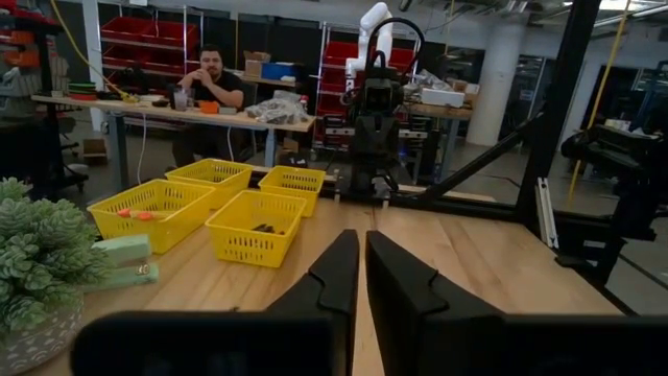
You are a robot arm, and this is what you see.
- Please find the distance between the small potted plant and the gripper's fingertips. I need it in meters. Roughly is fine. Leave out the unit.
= 0.27
